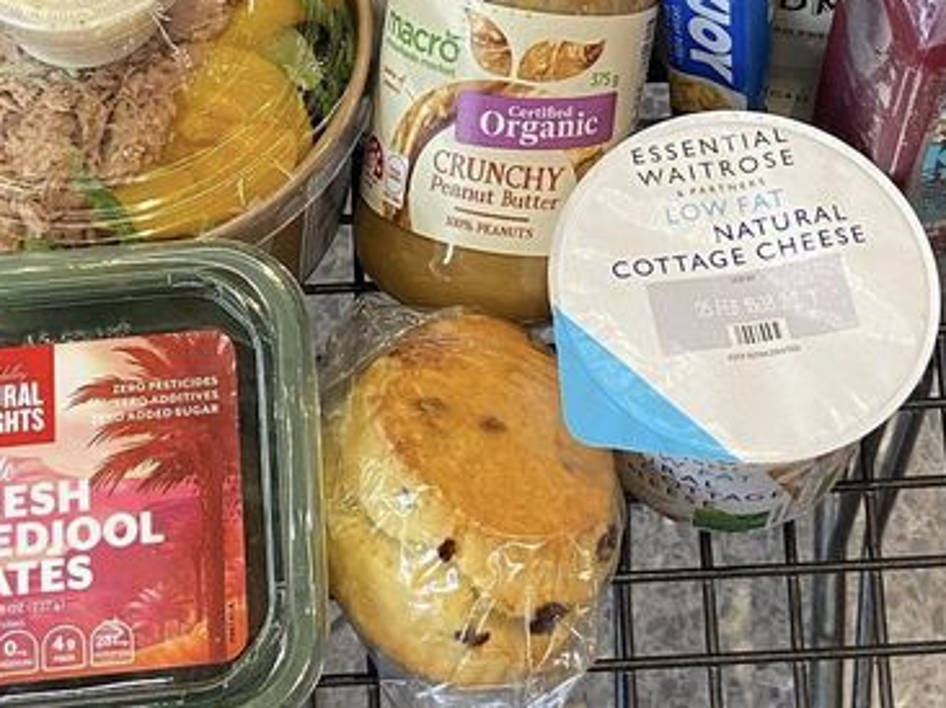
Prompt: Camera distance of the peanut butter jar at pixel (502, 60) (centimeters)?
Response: about 88 centimeters

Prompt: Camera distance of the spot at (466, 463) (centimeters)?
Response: about 85 centimeters

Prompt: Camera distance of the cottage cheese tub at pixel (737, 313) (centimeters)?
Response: about 85 centimeters

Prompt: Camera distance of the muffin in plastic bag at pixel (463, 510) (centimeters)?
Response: about 84 centimeters

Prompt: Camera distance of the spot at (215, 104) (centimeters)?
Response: about 90 centimeters

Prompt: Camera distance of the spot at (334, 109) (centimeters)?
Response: about 92 centimeters

